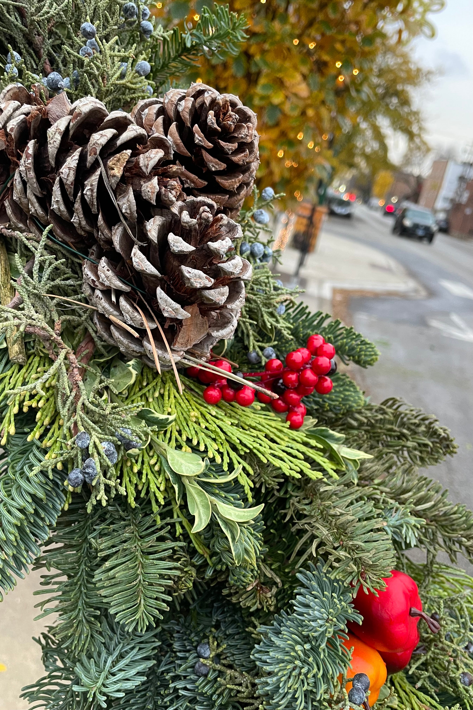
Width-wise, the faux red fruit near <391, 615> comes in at 5 cm.
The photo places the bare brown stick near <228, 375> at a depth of 34 cm.
